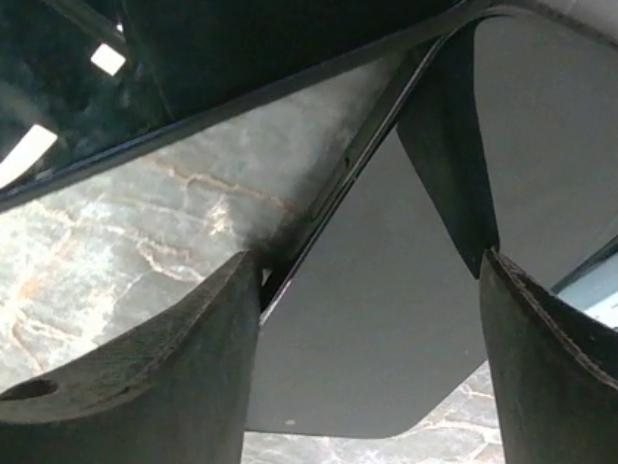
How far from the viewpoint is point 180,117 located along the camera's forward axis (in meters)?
0.113

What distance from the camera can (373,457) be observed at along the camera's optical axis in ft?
0.797

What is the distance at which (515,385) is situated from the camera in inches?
4.34

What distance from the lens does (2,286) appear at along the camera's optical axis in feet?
0.521

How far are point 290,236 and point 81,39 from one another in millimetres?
65

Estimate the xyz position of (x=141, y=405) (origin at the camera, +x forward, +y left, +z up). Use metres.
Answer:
(0.076, 0.019, -0.020)

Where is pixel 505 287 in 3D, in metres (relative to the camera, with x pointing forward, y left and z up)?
(0.119, -0.038, -0.011)

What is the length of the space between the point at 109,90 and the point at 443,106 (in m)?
0.061

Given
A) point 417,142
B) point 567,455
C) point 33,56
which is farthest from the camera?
point 417,142

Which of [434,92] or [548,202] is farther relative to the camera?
[548,202]

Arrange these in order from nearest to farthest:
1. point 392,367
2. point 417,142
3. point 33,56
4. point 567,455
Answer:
1. point 567,455
2. point 33,56
3. point 417,142
4. point 392,367

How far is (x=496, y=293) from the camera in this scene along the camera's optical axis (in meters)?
0.127

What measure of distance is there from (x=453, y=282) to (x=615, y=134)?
5.5 centimetres

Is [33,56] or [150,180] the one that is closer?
[33,56]

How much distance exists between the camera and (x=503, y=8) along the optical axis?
0.345ft

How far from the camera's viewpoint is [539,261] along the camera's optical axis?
157 millimetres

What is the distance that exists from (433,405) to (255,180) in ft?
0.376

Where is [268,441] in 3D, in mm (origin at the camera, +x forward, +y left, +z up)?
(226, 13, -72)

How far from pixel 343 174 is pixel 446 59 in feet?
0.113

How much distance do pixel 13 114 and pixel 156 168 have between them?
29 millimetres

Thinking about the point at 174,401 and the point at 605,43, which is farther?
the point at 605,43

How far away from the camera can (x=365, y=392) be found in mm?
200

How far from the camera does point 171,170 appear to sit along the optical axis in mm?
134
